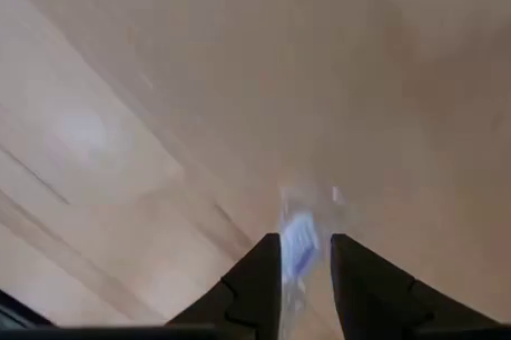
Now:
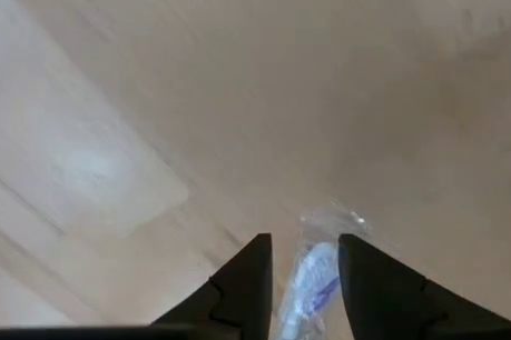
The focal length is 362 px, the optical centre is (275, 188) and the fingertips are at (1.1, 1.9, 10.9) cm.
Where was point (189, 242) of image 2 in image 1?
[182, 215]
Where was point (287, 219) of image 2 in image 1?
[273, 195]
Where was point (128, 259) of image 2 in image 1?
[126, 227]
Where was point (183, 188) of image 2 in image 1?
[175, 164]
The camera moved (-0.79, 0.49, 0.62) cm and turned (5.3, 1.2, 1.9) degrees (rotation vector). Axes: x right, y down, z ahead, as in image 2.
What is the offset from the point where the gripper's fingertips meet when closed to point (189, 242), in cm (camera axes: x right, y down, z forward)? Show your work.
Match in image 1: (182, 215)
Lens distortion: small
Without the rotation = (182, 215) rotated by (-5.3, -1.2, -1.9) degrees = (174, 253)
Shift in x = 174 - 189 = -15 px
Pixels from centre = 174 - 275 = -101 px
Depth = (focal length * move right - pixels from centre * move ahead) / shift = (362 * (-0.79) - (-101) * 0.62) / (-15) = (-285.98 - (-62.62)) / (-15) = -223.36 / (-15) = 14.9 cm
Right of the camera = (x - centre x) * depth / focal length = (189 - 275) * 14.9 / 362 = -3.5 cm
Down from the camera = (y - centre y) * depth / focal length = (242 - 188) * 14.9 / 362 = 2.2 cm
From the fingertips = (right, down, depth) - fingertips = (-3.5, 2.2, 14.9) - (1.1, 1.9, 10.9) = (-4.6, 0.3, 4.0) cm
Between the fingers? no
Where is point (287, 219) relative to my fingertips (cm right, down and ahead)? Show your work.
Match in image 1: (273, 195)
Lens distortion: small
Without the rotation = (273, 195) rotated by (-5.3, -1.2, -1.9) degrees = (266, 229)
Shift in x = 266 - 287 = -21 px
Pixels from centre = 266 - 275 = -9 px
Depth = (focal length * move right - pixels from centre * move ahead) / shift = (362 * (-0.79) - (-9) * 0.62) / (-21) = (-285.98 - (-5.58)) / (-21) = -280.4 / (-21) = 13.4 cm
Right of the camera = (x - centre x) * depth / focal length = (287 - 275) * 13.4 / 362 = 0.4 cm
Down from the camera = (y - centre y) * depth / focal length = (219 - 188) * 13.4 / 362 = 1.1 cm
From the fingertips = (right, down, depth) - fingertips = (0.4, 1.1, 13.4) - (1.1, 1.9, 10.9) = (-0.7, -0.8, 2.5) cm
Between the fingers? no
